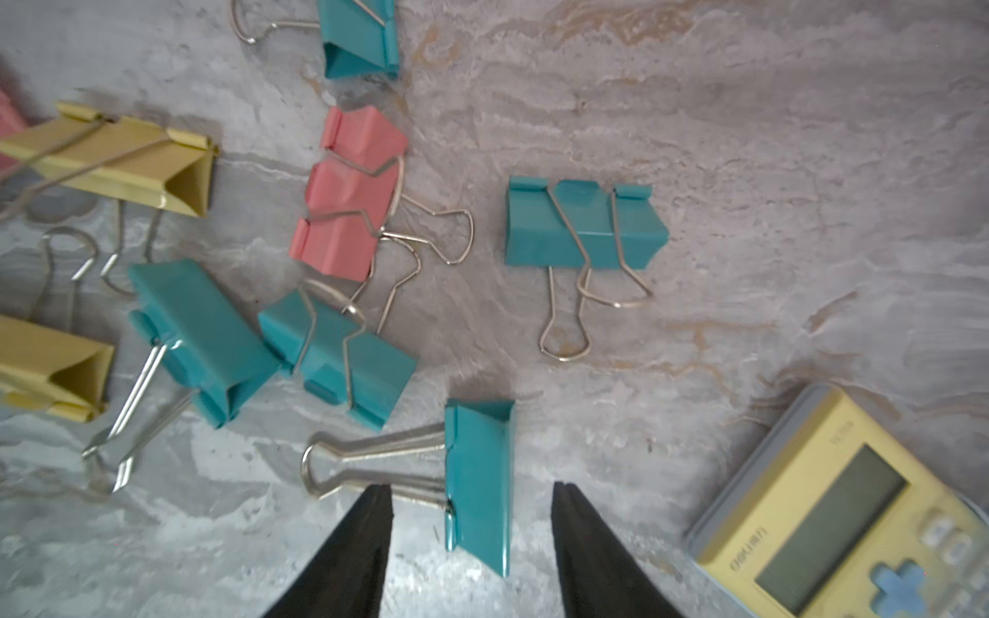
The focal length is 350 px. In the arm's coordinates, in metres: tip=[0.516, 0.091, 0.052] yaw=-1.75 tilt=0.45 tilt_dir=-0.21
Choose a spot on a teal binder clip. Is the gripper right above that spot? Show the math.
Teal binder clip: pixel (475, 436)
Spot straight below the gripper: (476, 462)
Error right in the image ~ 0.000 m
Error up in the image ~ 0.008 m
Image right, in the arm's axes = (cos(yaw), sin(yaw)) = (cos(-1.75), sin(-1.75)) = (-0.178, -0.984)
Image up, in the arm's axes = (-sin(yaw), cos(yaw)) = (0.984, -0.178)
Move = error right * image right + error up * image up = 0.000 * (-0.178, -0.984) + 0.008 * (0.984, -0.178) = (0.008, -0.001) m
Target = tip + move = (0.516, 0.091) + (0.008, -0.001) = (0.524, 0.090) m
Distance to move = sqrt(0.008**2 + (-0.001)**2) = 0.008 m
Lined up (within 0.02 m)? 0.008 < 0.02, so yes
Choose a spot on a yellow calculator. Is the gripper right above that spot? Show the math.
Yellow calculator: pixel (832, 533)
Spot straight below the gripper: (476, 462)
Error right in the image ~ 0.130 m
Error up in the image ~ -0.027 m
Image right, in the arm's axes = (cos(yaw), sin(yaw)) = (cos(-1.75), sin(-1.75)) = (-0.178, -0.984)
Image up, in the arm's axes = (-sin(yaw), cos(yaw)) = (0.984, -0.178)
Move = error right * image right + error up * image up = 0.130 * (-0.178, -0.984) + (-0.027) * (0.984, -0.178) = (-0.050, -0.123) m
Target = tip + move = (0.516, 0.091) + (-0.050, -0.123) = (0.466, -0.032) m
Distance to move = sqrt((-0.050)**2 + (-0.123)**2) = 0.133 m
Lined up (within 0.02 m)? 0.133 >= 0.02, so no
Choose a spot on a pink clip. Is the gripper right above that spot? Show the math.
Pink clip: pixel (335, 245)
Spot straight below the gripper: (476, 462)
Error right in the image ~ -0.046 m
Error up in the image ~ 0.068 m
Image right, in the arm's axes = (cos(yaw), sin(yaw)) = (cos(-1.75), sin(-1.75)) = (-0.178, -0.984)
Image up, in the arm's axes = (-sin(yaw), cos(yaw)) = (0.984, -0.178)
Move = error right * image right + error up * image up = -0.046 * (-0.178, -0.984) + 0.068 * (0.984, -0.178) = (0.075, 0.033) m
Target = tip + move = (0.516, 0.091) + (0.075, 0.033) = (0.591, 0.124) m
Distance to move = sqrt(0.075**2 + 0.033**2) = 0.082 m
Lined up (within 0.02 m)? 0.082 >= 0.02, so no
